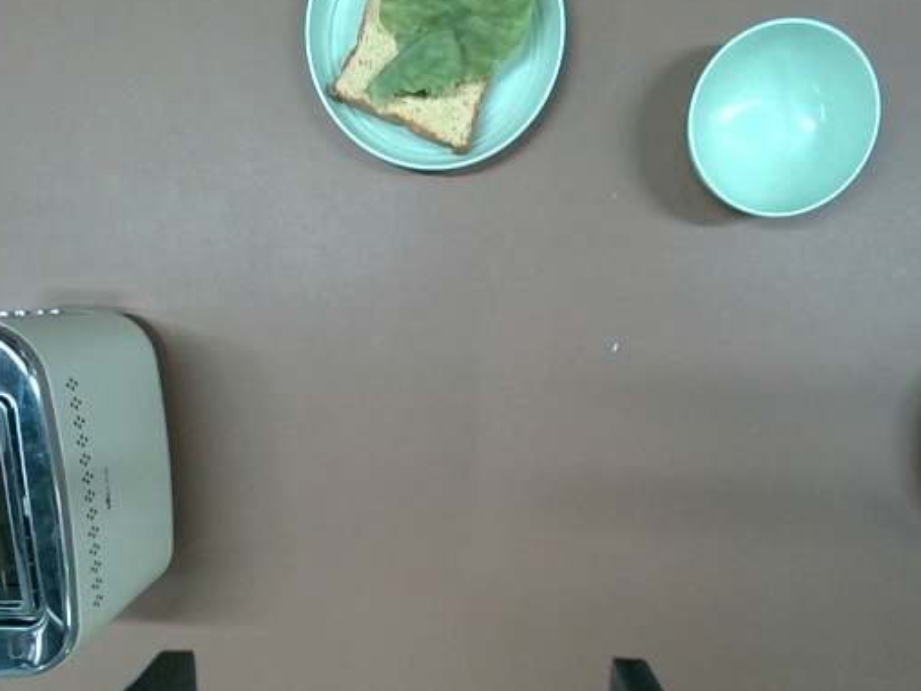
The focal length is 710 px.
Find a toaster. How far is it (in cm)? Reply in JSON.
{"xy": [33, 408], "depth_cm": 44.5}
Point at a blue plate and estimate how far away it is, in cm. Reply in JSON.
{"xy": [524, 78], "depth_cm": 54.4}
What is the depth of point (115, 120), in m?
0.578
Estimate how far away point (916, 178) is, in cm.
55.1
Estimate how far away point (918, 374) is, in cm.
58.1
